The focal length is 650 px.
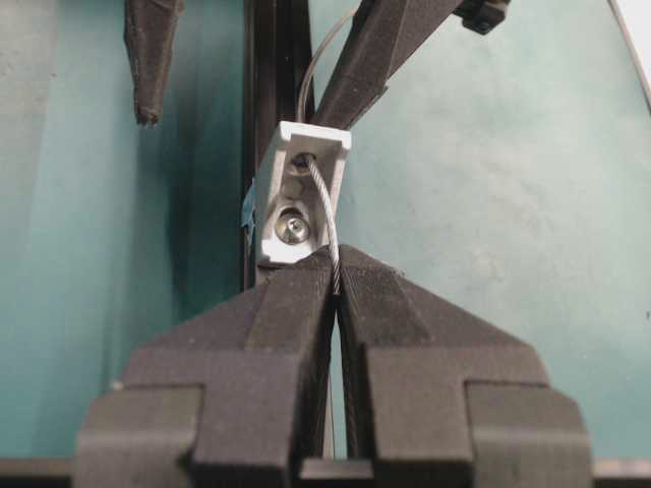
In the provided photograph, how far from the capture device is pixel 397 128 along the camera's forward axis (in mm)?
262

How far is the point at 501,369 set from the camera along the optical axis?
0.266 feet

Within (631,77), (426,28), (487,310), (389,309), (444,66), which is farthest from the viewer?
(631,77)

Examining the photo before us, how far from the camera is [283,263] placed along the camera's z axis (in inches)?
6.72

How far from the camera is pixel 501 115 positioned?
28.6 centimetres

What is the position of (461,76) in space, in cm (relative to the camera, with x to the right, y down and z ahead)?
(6.6, -7.3, 29.1)

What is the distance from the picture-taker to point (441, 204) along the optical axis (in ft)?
0.82

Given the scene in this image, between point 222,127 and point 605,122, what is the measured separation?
0.19 metres

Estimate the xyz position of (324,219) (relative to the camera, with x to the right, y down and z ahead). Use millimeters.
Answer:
(3, -6, 174)

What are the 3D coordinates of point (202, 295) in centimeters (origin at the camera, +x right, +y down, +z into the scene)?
(-3.5, 1.7, 20.1)

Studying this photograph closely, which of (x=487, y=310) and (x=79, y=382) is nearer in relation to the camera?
(x=79, y=382)

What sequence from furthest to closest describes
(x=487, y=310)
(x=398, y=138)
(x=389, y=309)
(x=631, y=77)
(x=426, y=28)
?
1. (x=631, y=77)
2. (x=398, y=138)
3. (x=487, y=310)
4. (x=426, y=28)
5. (x=389, y=309)

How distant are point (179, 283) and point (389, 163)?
0.320ft

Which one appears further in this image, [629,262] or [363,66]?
[629,262]

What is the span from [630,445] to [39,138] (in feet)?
0.74

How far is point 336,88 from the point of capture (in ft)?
0.55

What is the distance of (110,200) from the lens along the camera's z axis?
206 mm

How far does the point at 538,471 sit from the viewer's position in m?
0.06

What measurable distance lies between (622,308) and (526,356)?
0.19 meters

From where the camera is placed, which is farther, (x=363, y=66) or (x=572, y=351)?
(x=572, y=351)

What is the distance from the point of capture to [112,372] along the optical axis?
7.12 inches

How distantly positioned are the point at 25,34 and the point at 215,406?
7.93 inches

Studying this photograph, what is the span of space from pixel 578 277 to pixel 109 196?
0.582 ft
